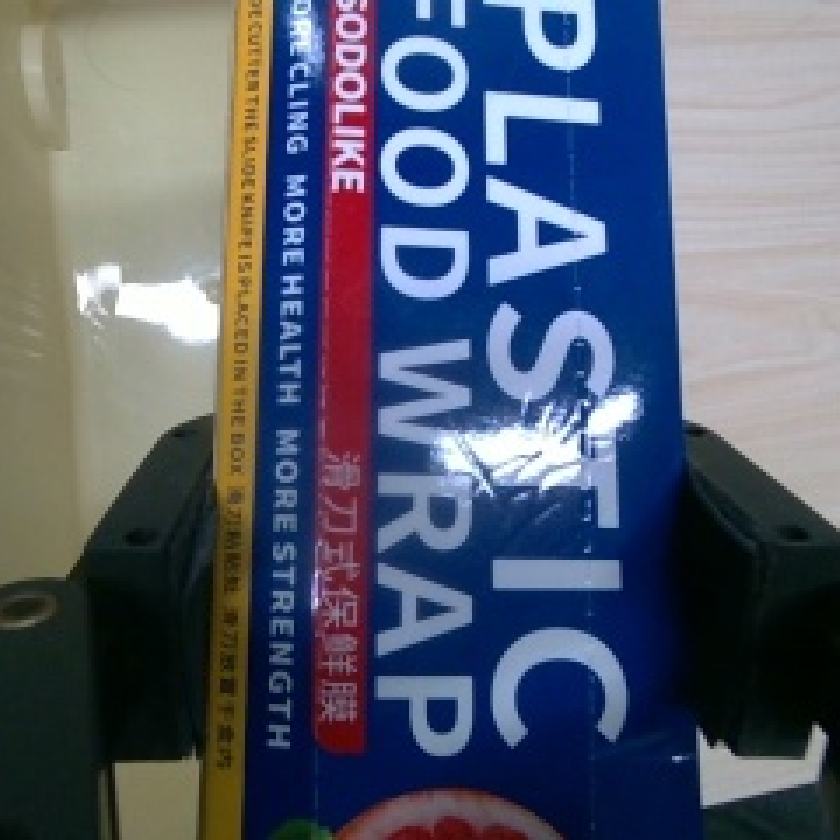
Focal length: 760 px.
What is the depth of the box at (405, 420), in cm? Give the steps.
Actual span ~ 5.3 cm
Opposite edges: (222, 420), (680, 420)
Span in pixels = 680 - 222 = 458 px
Distance from the camera = focal length * actual span / span in pixels = 760 * 5.3 / 458 = 8.8 cm
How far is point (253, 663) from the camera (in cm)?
8.0
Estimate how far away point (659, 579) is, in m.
0.085
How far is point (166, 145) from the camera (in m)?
0.357
